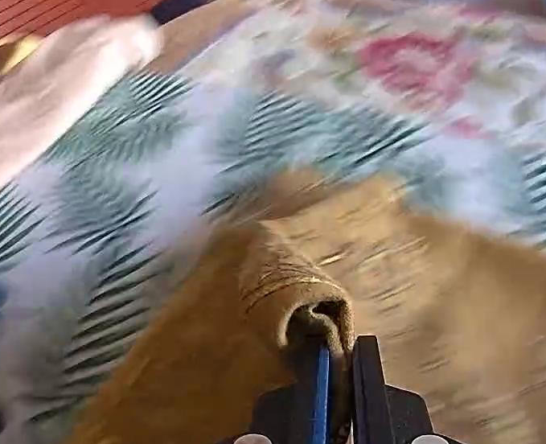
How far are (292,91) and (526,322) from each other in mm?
744

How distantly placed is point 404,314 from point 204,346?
0.087m

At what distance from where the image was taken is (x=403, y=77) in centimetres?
90.0

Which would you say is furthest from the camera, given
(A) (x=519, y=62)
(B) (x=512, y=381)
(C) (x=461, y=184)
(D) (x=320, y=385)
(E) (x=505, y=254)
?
(A) (x=519, y=62)

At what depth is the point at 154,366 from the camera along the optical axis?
20.0cm

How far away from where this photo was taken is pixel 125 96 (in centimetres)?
41.6

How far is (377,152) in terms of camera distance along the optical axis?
0.313 m

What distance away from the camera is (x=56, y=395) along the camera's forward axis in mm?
213

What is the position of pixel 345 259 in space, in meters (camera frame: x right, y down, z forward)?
(0.033, 0.017, 0.227)

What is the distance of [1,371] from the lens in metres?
0.227

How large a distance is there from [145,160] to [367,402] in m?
0.282

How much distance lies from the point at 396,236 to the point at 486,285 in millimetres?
50

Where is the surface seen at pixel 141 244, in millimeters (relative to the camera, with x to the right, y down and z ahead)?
(-76, 12, 281)

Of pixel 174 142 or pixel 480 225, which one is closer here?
pixel 480 225

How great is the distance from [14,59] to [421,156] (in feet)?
1.908

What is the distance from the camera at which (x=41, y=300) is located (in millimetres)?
259

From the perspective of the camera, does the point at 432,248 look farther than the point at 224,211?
No

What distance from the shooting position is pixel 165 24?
105.8cm

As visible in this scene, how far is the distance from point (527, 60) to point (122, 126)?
2.853 feet

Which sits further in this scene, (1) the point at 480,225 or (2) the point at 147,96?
(2) the point at 147,96

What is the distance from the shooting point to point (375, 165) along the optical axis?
0.998 feet

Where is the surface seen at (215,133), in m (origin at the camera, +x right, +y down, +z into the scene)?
(-0.042, -0.062, 0.354)

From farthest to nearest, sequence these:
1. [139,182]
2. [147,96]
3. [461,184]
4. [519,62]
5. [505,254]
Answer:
1. [519,62]
2. [147,96]
3. [139,182]
4. [461,184]
5. [505,254]
